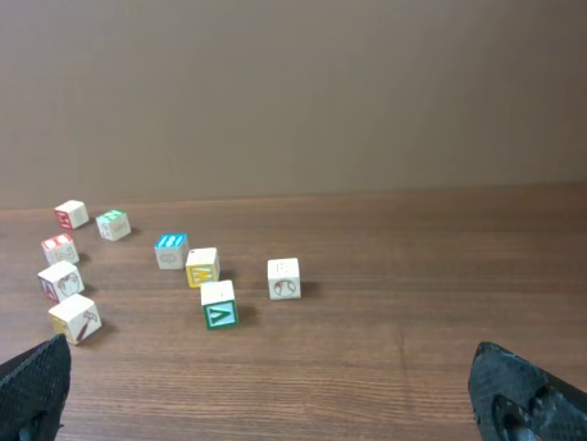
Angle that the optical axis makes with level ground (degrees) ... 28°
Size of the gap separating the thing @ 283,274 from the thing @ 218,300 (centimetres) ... 3.6 cm
